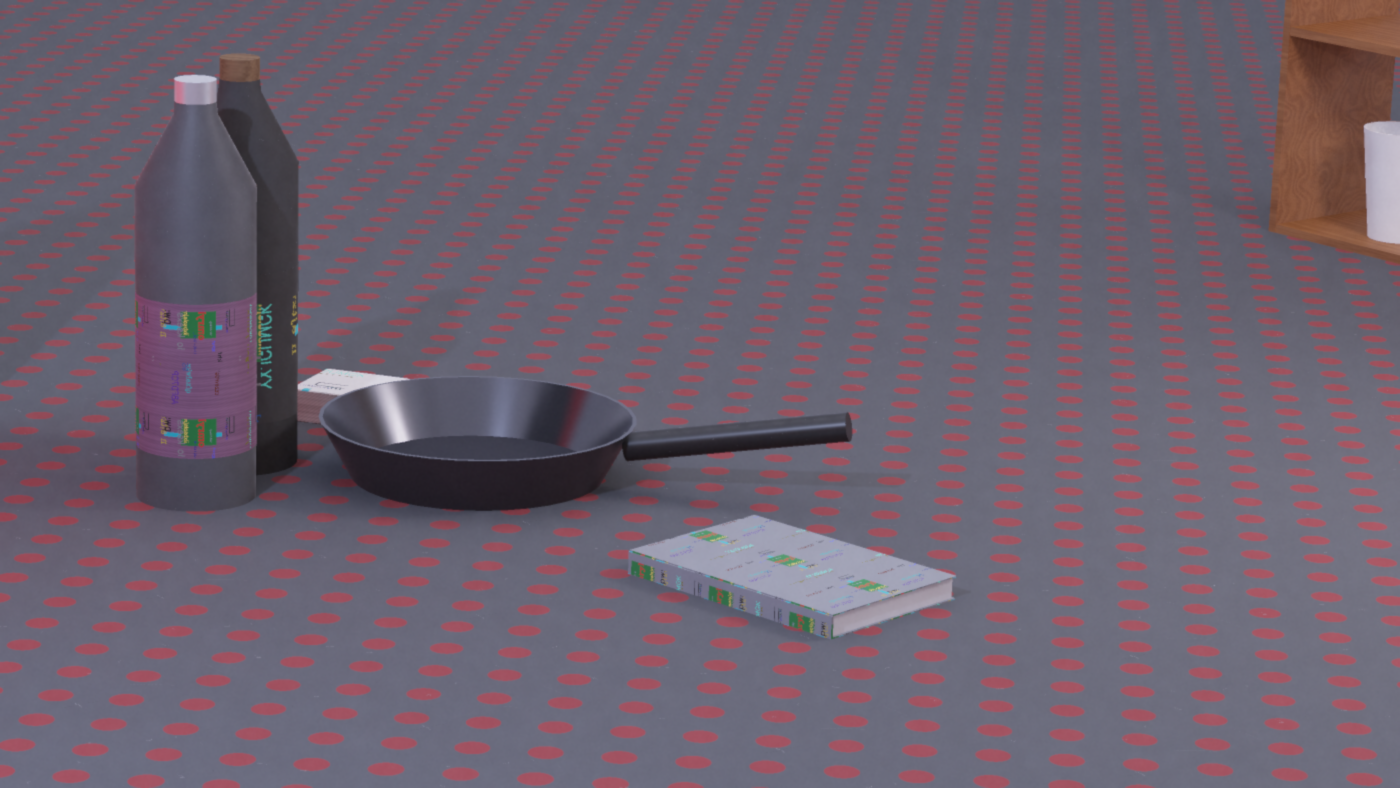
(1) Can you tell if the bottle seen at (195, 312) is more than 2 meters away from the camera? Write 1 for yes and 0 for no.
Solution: 1
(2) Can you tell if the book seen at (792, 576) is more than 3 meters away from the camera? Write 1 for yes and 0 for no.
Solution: 0
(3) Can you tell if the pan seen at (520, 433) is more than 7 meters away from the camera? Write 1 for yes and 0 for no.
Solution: 0
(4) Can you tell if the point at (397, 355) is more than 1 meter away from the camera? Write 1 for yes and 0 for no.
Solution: 1
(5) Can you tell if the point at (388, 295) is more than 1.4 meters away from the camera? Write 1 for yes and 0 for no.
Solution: 1
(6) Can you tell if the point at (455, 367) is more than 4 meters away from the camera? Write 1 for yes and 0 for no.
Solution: 0
